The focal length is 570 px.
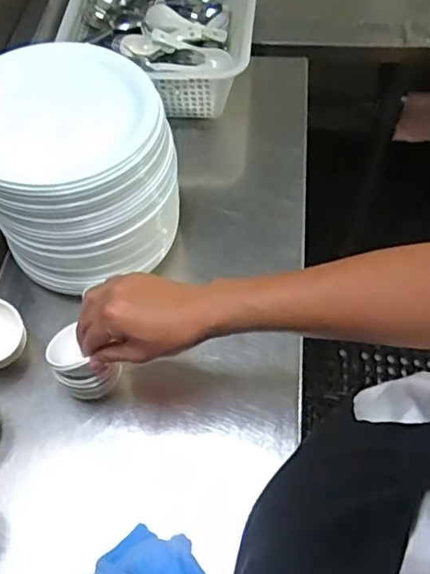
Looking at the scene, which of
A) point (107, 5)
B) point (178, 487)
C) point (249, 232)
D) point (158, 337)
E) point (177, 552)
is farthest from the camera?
point (107, 5)

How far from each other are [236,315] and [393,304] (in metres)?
0.129

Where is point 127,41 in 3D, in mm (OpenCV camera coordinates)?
(-145, -398, 890)

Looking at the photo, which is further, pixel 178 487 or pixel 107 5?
pixel 107 5

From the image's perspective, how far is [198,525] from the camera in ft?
2.304

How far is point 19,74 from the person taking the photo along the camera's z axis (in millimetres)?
629

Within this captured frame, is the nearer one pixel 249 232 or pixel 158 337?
pixel 158 337

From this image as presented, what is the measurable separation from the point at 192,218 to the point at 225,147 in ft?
0.613

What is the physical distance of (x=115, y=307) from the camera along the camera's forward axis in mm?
522

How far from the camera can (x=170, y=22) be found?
0.906m

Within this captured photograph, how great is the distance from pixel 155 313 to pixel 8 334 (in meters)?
0.207

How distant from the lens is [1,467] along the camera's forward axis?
61.2 cm

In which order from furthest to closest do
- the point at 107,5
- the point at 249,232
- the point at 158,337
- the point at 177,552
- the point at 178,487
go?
the point at 107,5 → the point at 249,232 → the point at 178,487 → the point at 158,337 → the point at 177,552

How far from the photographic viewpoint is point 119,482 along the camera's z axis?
69.5 centimetres

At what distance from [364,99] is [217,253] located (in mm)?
581

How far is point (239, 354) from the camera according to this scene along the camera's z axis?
27.12 inches

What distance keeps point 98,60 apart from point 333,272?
0.368 m

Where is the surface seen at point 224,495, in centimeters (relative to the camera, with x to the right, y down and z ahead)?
(0.5, 25.5, 71.5)

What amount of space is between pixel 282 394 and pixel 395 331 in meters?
0.195

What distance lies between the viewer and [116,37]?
929 millimetres

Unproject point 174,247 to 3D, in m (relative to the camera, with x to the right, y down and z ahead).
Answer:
(-0.061, -0.055, 0.774)

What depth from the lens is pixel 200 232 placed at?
786mm
